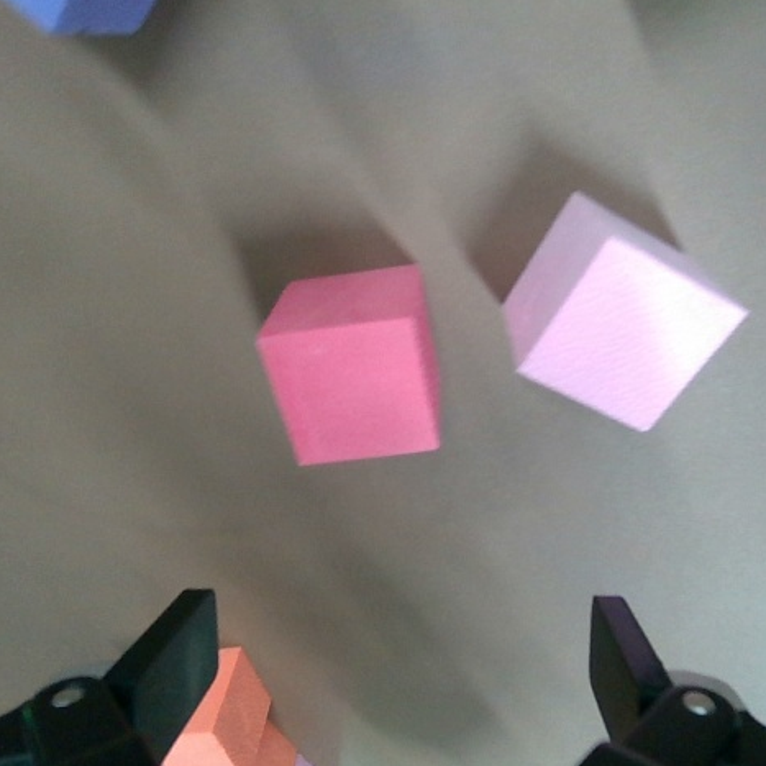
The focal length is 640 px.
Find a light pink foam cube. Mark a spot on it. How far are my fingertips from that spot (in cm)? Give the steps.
Where the fingertips would meet: at (404, 627), depth ≈ 16.4 cm
Light pink foam cube: at (625, 312), depth ≈ 22.5 cm
Ahead = object depth − fingertip depth = 22.5 − 16.4 = 6.1 cm
Right of the fingertips ≈ 7.4 cm
Down from the fingertips ≈ -8.9 cm
Total distance = √(ahead² + right² + down²) = √(6.1² + 7.4² + (-8.9)²) = 13.1 cm
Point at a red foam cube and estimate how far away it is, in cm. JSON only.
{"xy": [351, 366], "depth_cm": 24.4}
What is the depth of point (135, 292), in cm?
29.2
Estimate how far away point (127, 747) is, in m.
0.09
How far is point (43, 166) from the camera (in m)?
0.26
